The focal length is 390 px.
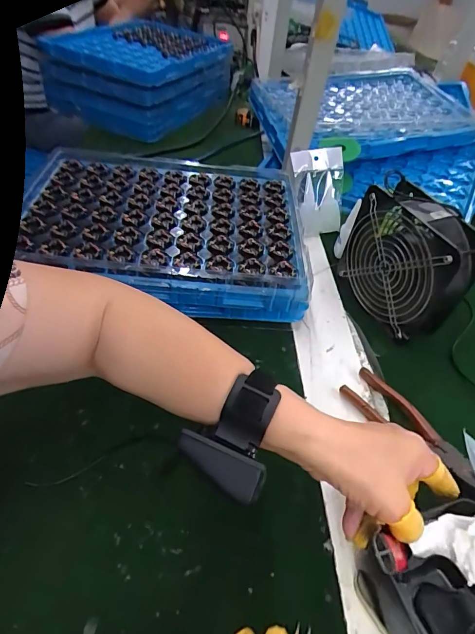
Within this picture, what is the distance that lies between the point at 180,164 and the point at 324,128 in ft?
0.884

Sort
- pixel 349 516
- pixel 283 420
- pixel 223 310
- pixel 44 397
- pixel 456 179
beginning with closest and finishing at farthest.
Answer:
pixel 283 420 < pixel 349 516 < pixel 44 397 < pixel 223 310 < pixel 456 179

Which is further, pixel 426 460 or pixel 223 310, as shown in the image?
pixel 223 310

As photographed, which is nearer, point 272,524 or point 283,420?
point 283,420

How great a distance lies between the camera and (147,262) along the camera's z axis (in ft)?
1.466

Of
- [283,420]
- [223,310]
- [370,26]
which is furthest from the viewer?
[370,26]

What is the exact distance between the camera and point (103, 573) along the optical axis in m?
0.299

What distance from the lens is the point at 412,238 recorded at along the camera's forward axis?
437 millimetres

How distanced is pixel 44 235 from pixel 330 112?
1.857ft

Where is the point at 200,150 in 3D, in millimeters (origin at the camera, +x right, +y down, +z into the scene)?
(-76, -342, 794)

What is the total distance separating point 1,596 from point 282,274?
0.383m

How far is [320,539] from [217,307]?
255 millimetres

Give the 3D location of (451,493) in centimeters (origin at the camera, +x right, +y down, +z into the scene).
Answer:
(16.9, 13.9, 30.5)

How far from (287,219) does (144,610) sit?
1.465ft

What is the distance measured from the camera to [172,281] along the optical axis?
0.439 m

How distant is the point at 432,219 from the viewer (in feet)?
1.404

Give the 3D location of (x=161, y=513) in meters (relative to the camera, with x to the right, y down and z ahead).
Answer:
(-0.065, 0.168, 0.329)

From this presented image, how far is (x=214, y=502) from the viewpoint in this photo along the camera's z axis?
33.7cm

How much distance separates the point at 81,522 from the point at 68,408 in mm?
108

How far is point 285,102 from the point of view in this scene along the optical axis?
719 millimetres

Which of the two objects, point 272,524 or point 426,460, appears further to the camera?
point 272,524

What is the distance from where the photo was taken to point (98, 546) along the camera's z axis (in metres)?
0.310

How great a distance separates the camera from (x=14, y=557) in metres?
0.300
